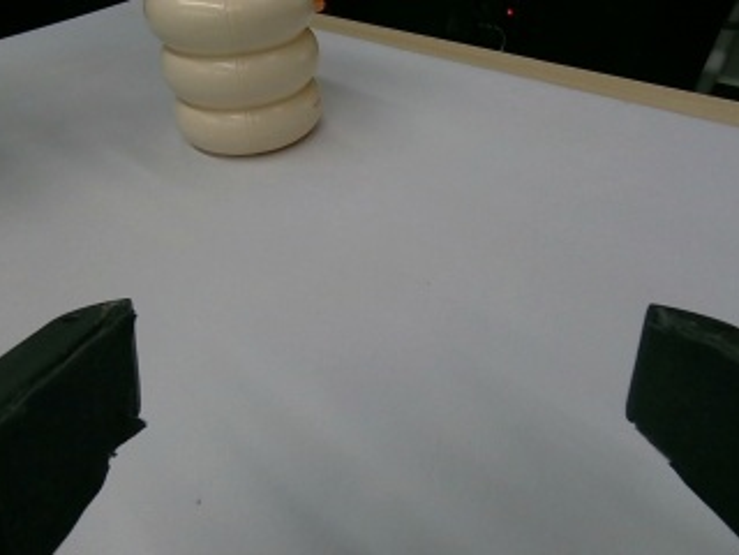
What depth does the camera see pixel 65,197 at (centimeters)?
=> About 30.1cm.
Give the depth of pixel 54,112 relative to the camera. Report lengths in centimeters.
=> About 39.4cm.
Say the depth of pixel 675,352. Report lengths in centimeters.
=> About 7.8cm.
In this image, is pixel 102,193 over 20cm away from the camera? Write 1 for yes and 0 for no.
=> 1
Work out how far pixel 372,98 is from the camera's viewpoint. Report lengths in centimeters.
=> About 38.8cm.
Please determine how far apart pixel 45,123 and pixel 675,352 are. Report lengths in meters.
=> About 0.447m.
